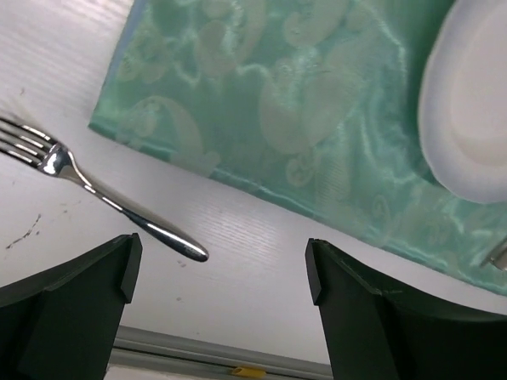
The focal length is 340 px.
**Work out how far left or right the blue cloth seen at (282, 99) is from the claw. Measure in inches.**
About 1.6 in to the right.

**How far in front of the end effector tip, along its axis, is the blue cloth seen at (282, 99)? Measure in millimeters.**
Still 132 mm.

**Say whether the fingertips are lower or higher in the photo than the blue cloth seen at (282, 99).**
In the photo, the fingertips appear lower than the blue cloth seen at (282, 99).

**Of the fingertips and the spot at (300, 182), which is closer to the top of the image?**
The spot at (300, 182) is nearer the top of the image than the fingertips.

